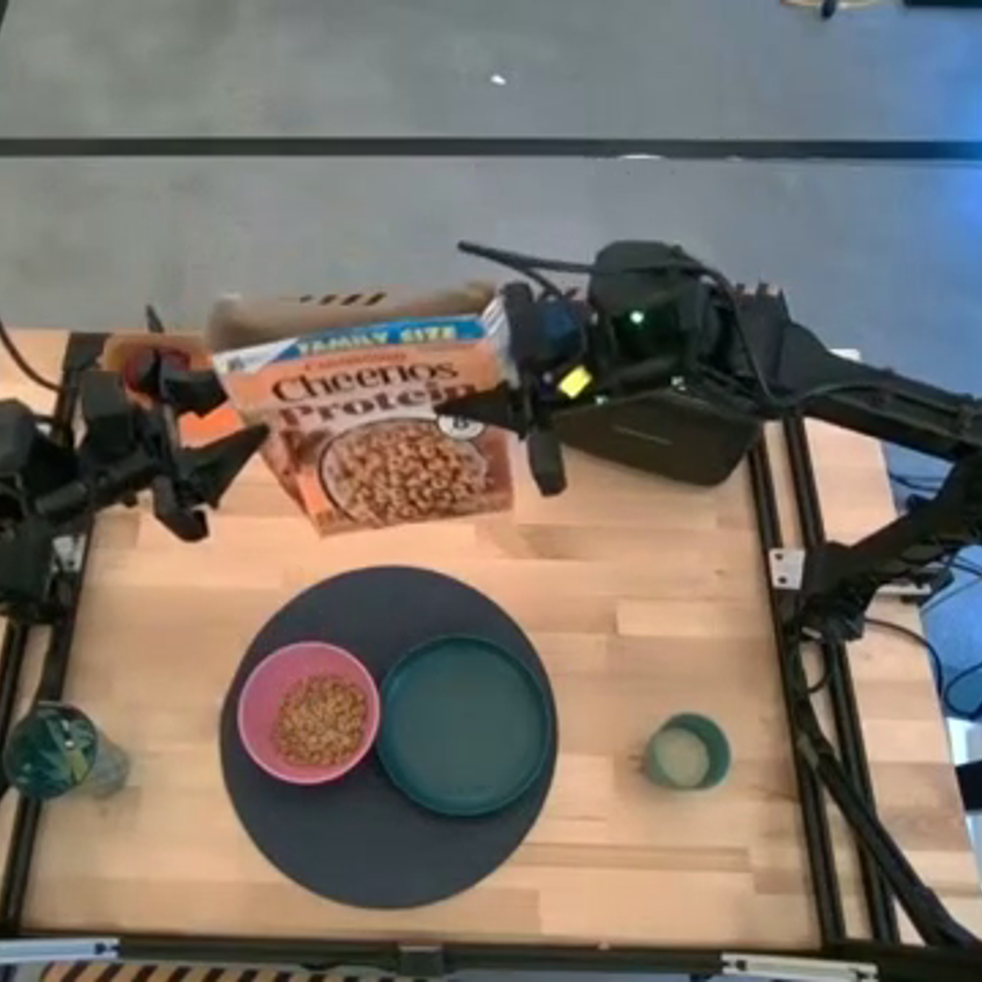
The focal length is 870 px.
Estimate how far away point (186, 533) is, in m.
0.67
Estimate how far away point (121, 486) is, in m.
0.70
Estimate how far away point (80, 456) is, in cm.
70.2
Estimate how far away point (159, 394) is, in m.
0.74
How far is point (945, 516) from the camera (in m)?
0.74
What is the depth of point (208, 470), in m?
0.69
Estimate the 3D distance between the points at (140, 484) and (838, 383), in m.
0.54
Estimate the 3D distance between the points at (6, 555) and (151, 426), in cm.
30.0
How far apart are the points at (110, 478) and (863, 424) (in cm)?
58.4
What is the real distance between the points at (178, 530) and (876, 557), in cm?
65.2
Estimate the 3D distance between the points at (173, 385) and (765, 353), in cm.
46.6
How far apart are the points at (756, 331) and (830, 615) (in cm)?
42.3
